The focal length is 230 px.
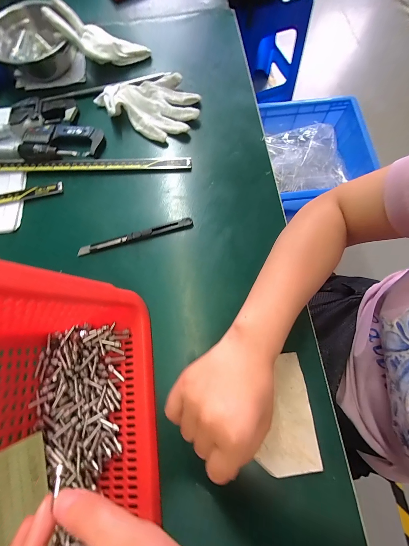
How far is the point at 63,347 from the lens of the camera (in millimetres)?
248

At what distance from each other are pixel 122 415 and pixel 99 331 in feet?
0.298

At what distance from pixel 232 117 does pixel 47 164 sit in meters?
0.282

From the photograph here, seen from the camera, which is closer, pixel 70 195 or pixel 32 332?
pixel 32 332

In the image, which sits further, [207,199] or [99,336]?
[207,199]

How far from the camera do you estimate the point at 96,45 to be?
0.346 metres

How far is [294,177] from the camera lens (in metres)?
0.635

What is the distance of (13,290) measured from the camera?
0.512 feet

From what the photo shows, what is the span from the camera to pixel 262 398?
0.186 metres

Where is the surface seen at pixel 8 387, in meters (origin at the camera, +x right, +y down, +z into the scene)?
(-0.180, 0.105, 0.214)

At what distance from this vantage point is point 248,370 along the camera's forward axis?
0.197 meters

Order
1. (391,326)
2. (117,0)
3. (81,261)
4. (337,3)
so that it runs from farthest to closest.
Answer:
(337,3) → (117,0) → (81,261) → (391,326)

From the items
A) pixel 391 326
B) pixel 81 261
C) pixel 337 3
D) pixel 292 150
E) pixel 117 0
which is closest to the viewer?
pixel 391 326

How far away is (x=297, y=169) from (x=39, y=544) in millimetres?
771

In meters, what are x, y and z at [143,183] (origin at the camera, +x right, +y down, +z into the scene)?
(-0.087, -0.128, 0.334)

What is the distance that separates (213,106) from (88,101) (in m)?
0.192

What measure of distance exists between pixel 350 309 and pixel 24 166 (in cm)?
52.0

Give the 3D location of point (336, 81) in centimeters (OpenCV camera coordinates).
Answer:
(78.1, -113.4, 138.5)

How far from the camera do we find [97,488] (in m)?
0.229

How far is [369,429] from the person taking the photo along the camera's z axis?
0.305 metres

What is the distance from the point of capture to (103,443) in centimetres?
23.4

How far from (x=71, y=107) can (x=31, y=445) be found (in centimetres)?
43.0

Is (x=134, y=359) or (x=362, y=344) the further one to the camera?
(x=362, y=344)
